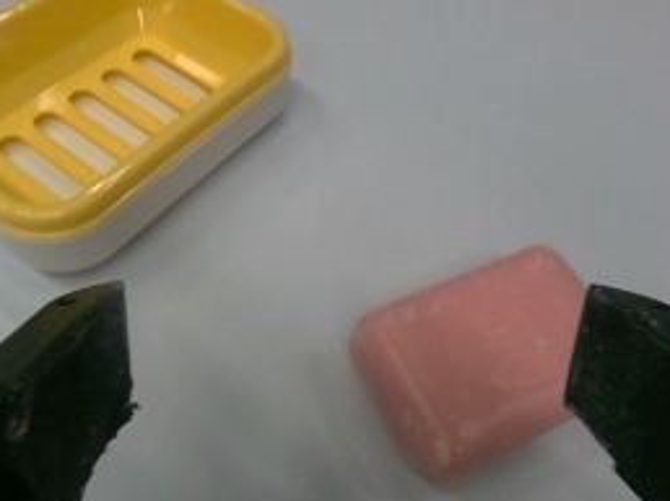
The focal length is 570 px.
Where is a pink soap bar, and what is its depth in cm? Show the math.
Position in the image: (463, 349)
Edge pixels: (447, 281), (526, 438)
Size in the image = √((526 - 447)² + (438 - 281)²) = 176 px
Actual size ≈ 5.2 cm
Depth = focal length · actual size / size in the image = 570 · 5.2 / 176 = 16.8 cm
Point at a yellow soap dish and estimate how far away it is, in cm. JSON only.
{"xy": [68, 112], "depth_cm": 21.8}
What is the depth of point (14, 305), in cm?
18.8
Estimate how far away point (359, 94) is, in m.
0.26
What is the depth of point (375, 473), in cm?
17.3
